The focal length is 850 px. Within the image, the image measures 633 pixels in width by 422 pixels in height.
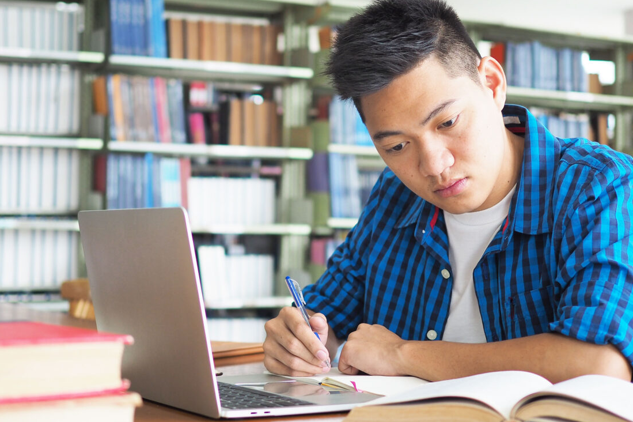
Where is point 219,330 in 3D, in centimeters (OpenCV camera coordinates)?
(-45, 55, 393)

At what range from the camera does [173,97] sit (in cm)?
389

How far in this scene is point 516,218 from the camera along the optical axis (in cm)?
127

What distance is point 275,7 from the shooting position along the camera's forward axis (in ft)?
13.5

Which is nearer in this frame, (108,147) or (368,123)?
(368,123)

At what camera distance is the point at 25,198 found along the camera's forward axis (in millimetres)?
3707

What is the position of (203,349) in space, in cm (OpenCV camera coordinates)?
(-11, 14, 84)

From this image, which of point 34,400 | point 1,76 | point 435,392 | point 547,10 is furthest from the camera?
point 547,10

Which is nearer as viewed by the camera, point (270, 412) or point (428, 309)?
point (270, 412)

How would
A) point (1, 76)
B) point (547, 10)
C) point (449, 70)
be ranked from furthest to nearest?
point (547, 10) > point (1, 76) > point (449, 70)

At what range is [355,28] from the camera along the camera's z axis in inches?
50.1

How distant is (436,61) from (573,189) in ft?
0.89

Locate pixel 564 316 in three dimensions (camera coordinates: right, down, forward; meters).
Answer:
(0.31, 0.13, 1.07)

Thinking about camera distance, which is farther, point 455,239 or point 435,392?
point 455,239

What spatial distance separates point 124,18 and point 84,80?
0.33 m

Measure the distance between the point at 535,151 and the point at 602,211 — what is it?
7.3 inches

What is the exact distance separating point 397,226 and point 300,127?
2.56 metres

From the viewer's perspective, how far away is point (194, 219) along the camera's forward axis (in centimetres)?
395

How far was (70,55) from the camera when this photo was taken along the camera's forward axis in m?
3.65

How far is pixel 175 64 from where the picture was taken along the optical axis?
3791 millimetres

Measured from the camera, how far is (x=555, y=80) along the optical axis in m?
4.81

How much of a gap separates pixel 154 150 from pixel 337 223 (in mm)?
945

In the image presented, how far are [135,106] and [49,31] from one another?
1.65 ft
